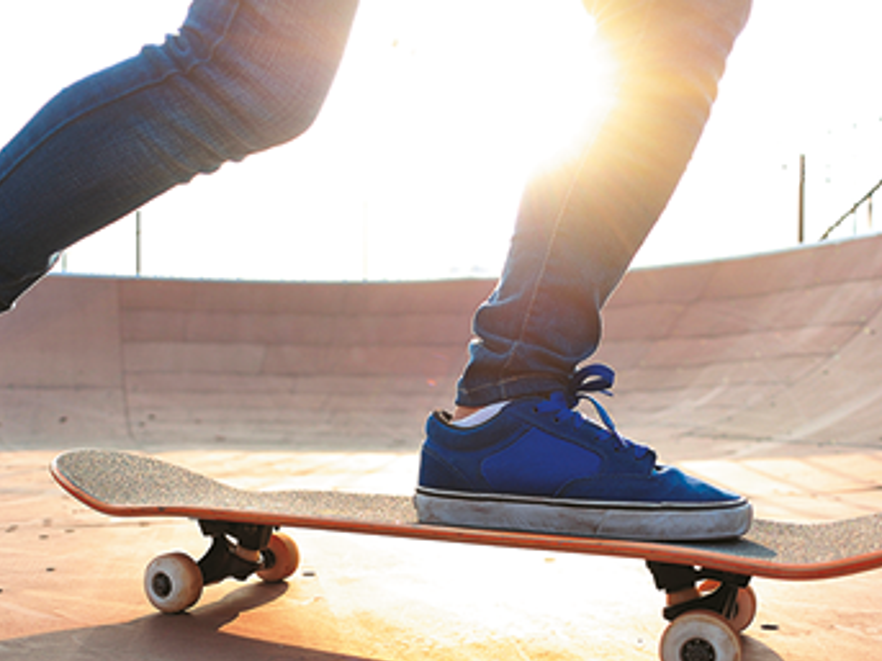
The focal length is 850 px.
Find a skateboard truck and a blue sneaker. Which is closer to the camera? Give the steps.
Skateboard truck: at (219, 564), depth ≈ 79.4 cm
Blue sneaker: at (564, 477), depth ≈ 66.3 cm
Compare the depths: 66.3 < 79.4
Closer: blue sneaker
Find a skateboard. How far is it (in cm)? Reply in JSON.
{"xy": [677, 567], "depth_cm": 65.7}
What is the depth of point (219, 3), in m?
0.58
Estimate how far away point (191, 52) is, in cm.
57.9
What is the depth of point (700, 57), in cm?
66.9
